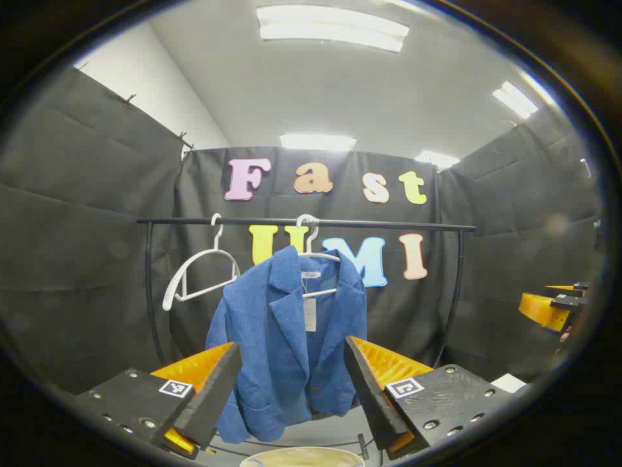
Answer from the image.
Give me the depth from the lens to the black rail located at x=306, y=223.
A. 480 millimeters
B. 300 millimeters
A.

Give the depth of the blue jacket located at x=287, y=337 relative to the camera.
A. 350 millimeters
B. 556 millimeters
A.

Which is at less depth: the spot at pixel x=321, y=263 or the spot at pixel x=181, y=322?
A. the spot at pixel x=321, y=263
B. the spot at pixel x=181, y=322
A.

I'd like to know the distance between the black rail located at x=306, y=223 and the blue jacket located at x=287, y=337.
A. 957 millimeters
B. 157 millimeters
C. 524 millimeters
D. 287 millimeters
D.

